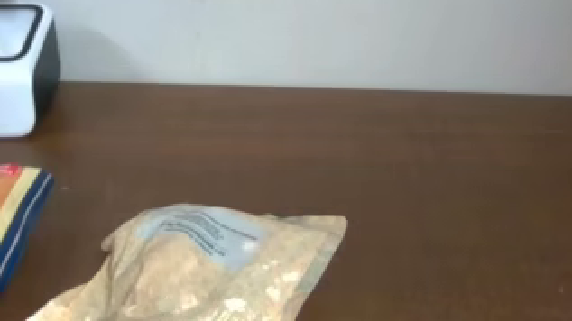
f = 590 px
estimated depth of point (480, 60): 62.1 cm
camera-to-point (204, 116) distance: 56.4 cm
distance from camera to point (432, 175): 48.2 cm
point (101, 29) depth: 60.6 cm
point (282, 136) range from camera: 53.1 cm
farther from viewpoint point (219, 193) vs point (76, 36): point (76, 36)
